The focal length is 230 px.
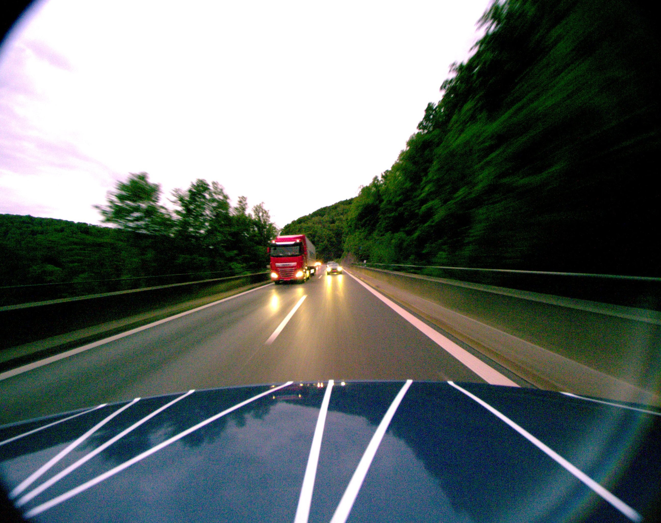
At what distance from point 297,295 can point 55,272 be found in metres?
44.6

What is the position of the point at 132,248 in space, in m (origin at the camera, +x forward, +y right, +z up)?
(38.98, -33.47, 2.54)

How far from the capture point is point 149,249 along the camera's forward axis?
41230mm

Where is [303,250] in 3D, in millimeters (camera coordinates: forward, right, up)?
(18228, -2245, 1064)

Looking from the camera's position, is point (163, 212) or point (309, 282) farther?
point (163, 212)

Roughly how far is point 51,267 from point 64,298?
47.8 feet

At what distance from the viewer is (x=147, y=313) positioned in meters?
7.35

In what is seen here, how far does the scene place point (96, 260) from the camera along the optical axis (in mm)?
38700

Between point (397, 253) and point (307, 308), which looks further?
point (397, 253)

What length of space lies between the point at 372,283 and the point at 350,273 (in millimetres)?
13976

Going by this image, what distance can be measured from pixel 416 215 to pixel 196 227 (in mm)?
42879

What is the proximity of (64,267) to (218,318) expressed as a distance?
4255 centimetres

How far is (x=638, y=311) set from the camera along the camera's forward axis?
5129mm

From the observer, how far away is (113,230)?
1404 inches

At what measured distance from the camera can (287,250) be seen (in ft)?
63.6

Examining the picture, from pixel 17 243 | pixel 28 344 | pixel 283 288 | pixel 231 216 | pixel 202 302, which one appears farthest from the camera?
pixel 231 216

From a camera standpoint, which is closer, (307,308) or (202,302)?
(307,308)

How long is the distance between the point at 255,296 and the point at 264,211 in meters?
54.4

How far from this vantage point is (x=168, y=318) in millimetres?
7322

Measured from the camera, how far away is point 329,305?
8976 mm

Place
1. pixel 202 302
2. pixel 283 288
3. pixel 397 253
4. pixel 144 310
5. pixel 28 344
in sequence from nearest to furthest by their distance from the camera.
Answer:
pixel 28 344 < pixel 144 310 < pixel 202 302 < pixel 283 288 < pixel 397 253

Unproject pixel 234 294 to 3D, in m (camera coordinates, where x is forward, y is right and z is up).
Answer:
(12.24, -5.15, -1.60)

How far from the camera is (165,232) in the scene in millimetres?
38734
